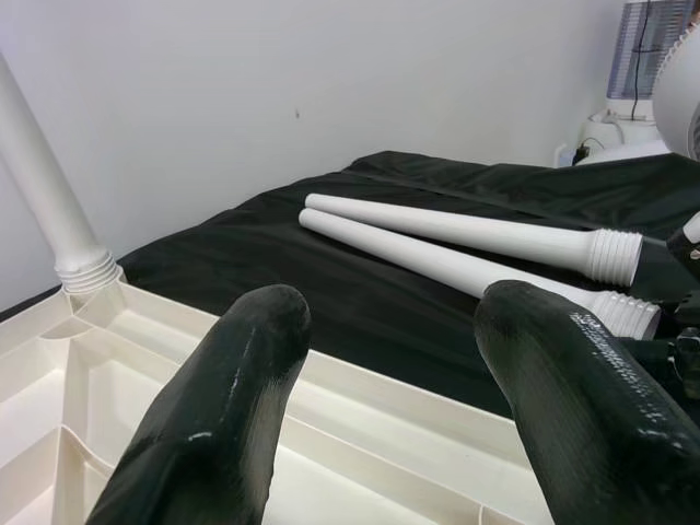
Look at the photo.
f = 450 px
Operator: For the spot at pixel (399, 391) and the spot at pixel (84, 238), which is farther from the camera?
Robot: spot at pixel (84, 238)
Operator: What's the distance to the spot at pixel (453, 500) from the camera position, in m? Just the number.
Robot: 0.210
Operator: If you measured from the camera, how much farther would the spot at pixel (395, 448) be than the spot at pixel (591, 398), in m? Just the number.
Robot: 0.179
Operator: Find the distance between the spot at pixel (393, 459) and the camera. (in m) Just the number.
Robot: 0.237
